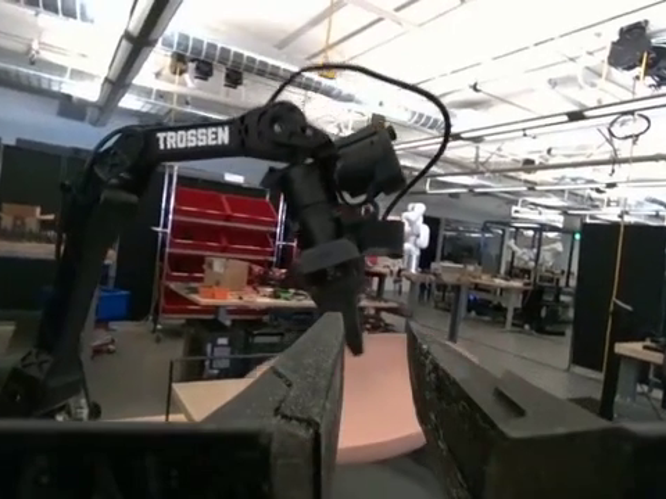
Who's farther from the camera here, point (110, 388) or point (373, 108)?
Point (373, 108).
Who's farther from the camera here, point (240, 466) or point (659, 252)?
Point (659, 252).
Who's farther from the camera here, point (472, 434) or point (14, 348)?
Point (14, 348).
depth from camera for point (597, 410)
332 cm.
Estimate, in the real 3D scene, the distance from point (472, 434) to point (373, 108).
484 cm.
